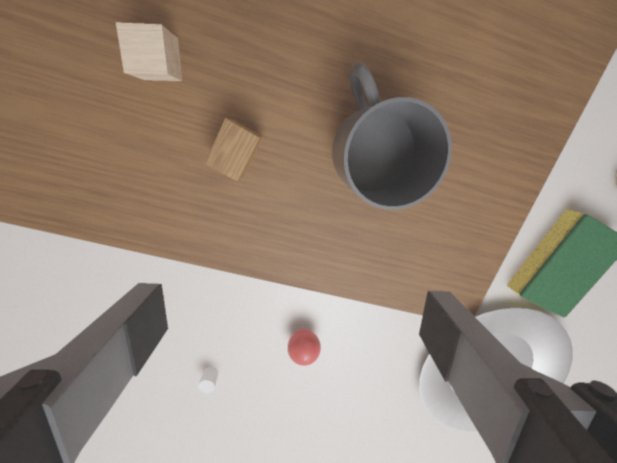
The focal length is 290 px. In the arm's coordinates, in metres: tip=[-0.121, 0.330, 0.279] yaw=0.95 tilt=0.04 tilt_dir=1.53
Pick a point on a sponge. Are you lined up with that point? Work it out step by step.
Sponge: at (566, 262)
Going straight down, the gripper lands at: (293, 195)
Gap right in the picture: about 0.318 m
Gap up in the picture: about -0.064 m
Picture right, in the arm's axes = (cos(yaw), sin(yaw)) = (cos(0.95), sin(0.95)) = (0.582, 0.813)
Picture up, in the arm's axes = (-sin(yaw), cos(yaw)) = (-0.813, 0.582)
Move = gap right * picture right + gap up * picture up = 0.318 * (0.582, 0.813) + (-0.064) * (-0.813, 0.582) = (0.237, 0.221) m
Target = tip + move = (-0.121, 0.330) + (0.237, 0.221) = (0.116, 0.551) m
Distance to move = sqrt(0.237^2 + 0.221^2) = 0.324 m
Lined up (within 0.02 m)? 0.324 >= 0.02, so no
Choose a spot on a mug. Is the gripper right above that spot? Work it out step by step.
Mug: at (390, 147)
Going straight down, the gripper lands at: (293, 195)
Gap right in the picture: about 0.102 m
Gap up in the picture: about 0.057 m
Picture right, in the arm's axes = (cos(yaw), sin(yaw)) = (cos(0.95), sin(0.95)) = (0.582, 0.813)
Picture up, in the arm's axes = (-sin(yaw), cos(yaw)) = (-0.813, 0.582)
Move = gap right * picture right + gap up * picture up = 0.102 * (0.582, 0.813) + 0.057 * (-0.813, 0.582) = (0.013, 0.116) m
Target = tip + move = (-0.121, 0.330) + (0.013, 0.116) = (-0.108, 0.446) m
Distance to move = sqrt(0.013^2 + 0.116^2) = 0.117 m
Lined up (within 0.02 m)? 0.117 >= 0.02, so no
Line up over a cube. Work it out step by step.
Cube: at (149, 51)
Going straight down, the gripper lands at: (293, 195)
Gap right in the picture: about -0.122 m
Gap up in the picture: about 0.126 m
Picture right, in the arm's axes = (cos(yaw), sin(yaw)) = (cos(0.95), sin(0.95)) = (0.582, 0.813)
Picture up, in the arm's axes = (-sin(yaw), cos(yaw)) = (-0.813, 0.582)
Move = gap right * picture right + gap up * picture up = -0.122 * (0.582, 0.813) + 0.126 * (-0.813, 0.582) = (-0.173, -0.026) m
Target = tip + move = (-0.121, 0.330) + (-0.173, -0.026) = (-0.294, 0.304) m
Distance to move = sqrt((-0.173)^2 + (-0.026)^2) = 0.175 m
Lined up to begin with (within 0.02 m)? 0.175 >= 0.02, so no
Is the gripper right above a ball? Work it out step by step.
Ball: at (304, 347)
Going straight down, the gripper lands at: (293, 195)
Gap right in the picture: about 0.017 m
Gap up in the picture: about -0.173 m
Picture right, in the arm's axes = (cos(yaw), sin(yaw)) = (cos(0.95), sin(0.95)) = (0.582, 0.813)
Picture up, in the arm's axes = (-sin(yaw), cos(yaw)) = (-0.813, 0.582)
Move = gap right * picture right + gap up * picture up = 0.017 * (0.582, 0.813) + (-0.173) * (-0.813, 0.582) = (0.151, -0.087) m
Target = tip + move = (-0.121, 0.330) + (0.151, -0.087) = (0.030, 0.243) m
Distance to move = sqrt(0.151^2 + (-0.087)^2) = 0.174 m
Lined up (within 0.02 m)? 0.174 >= 0.02, so no
